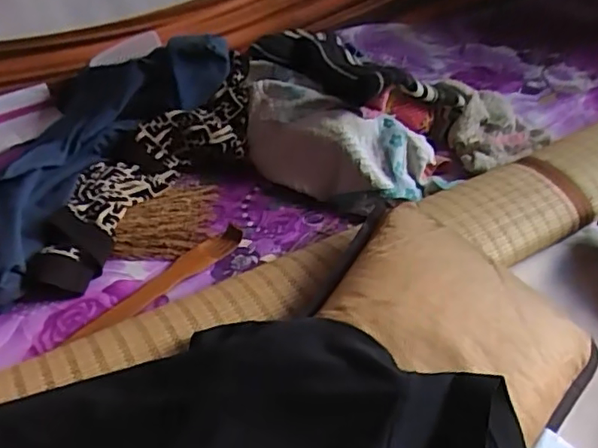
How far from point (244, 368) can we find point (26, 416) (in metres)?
0.172

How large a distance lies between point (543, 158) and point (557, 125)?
25.9 centimetres

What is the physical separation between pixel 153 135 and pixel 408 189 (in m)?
0.362

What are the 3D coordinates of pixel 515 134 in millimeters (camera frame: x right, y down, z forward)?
(333, -138, 915)

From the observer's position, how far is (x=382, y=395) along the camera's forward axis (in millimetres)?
434

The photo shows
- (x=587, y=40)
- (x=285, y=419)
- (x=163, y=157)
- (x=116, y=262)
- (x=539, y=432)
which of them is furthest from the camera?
(x=587, y=40)

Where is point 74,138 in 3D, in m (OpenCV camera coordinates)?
(-0.317, -0.120, 0.840)

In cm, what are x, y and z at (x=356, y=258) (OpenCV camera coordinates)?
(5.6, 3.4, 58.6)

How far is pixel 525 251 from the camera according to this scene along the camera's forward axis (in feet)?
2.337

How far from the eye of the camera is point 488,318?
1.753 feet

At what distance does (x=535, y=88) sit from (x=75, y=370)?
969mm

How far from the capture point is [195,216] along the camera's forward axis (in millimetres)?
790

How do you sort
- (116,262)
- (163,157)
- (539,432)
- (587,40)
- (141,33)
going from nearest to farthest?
(539,432)
(116,262)
(163,157)
(141,33)
(587,40)

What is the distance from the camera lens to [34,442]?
438 millimetres

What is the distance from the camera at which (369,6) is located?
1.253 meters

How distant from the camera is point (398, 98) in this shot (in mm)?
848

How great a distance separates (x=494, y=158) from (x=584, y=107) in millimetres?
300

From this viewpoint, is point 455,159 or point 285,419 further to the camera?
point 455,159

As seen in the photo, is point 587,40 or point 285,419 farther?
point 587,40

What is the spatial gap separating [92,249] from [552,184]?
57.6 cm

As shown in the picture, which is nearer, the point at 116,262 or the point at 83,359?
the point at 83,359

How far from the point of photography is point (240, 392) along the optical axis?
0.448 meters

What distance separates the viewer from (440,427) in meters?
0.424
